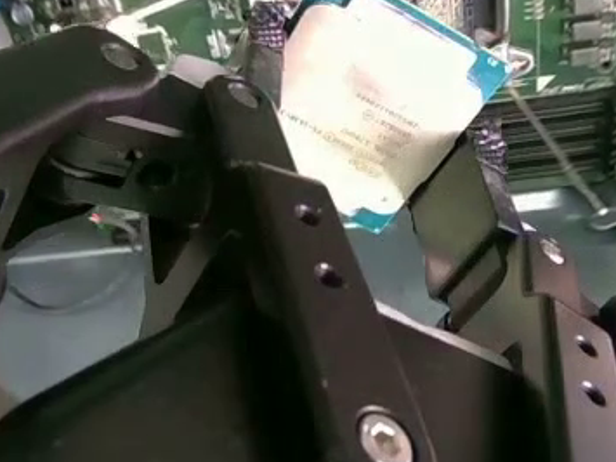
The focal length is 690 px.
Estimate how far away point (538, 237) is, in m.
0.126
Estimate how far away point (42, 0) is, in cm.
25.2
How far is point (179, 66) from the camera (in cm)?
12.0
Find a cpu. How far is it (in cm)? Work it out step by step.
Position in the image: (375, 99)
Edges: (282, 51), (447, 154)
Size in pixels = √((447 − 282)² + (154 − 51)²) = 195 px
Real size ≈ 4.3 cm
Distance from the camera = focal length × real size ÷ size in pixels = 690 × 4.3 ÷ 195 = 15.2 cm
